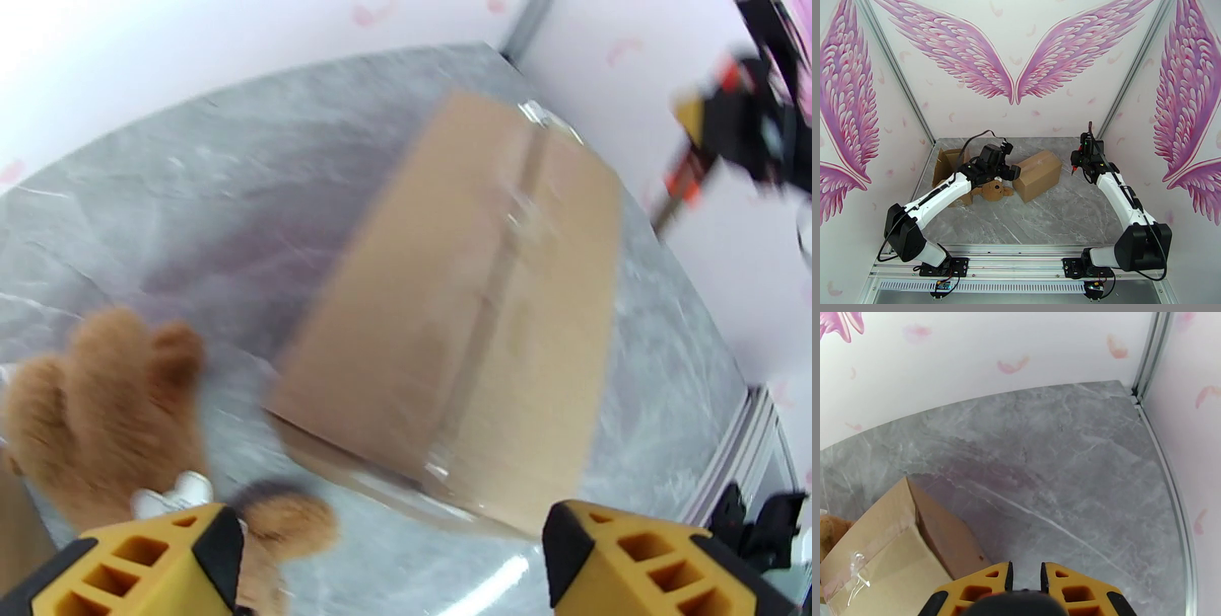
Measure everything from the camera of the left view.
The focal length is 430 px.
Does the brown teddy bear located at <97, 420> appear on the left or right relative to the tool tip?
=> Left.
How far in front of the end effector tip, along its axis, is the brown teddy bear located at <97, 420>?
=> About 6.4 centimetres.
